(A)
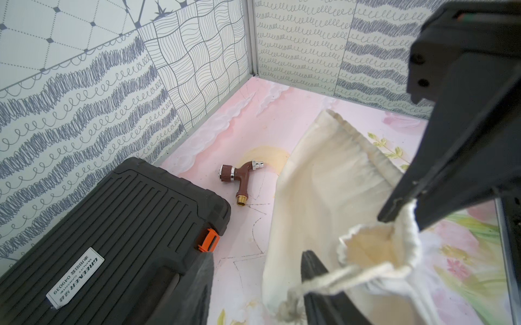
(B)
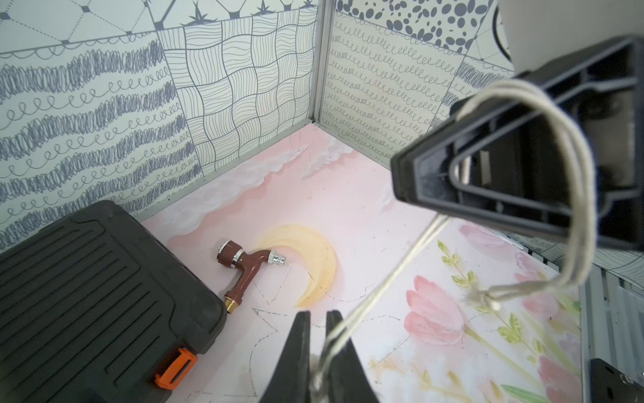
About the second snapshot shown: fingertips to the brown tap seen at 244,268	30.6 cm
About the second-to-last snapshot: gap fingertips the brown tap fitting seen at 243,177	33.6 cm
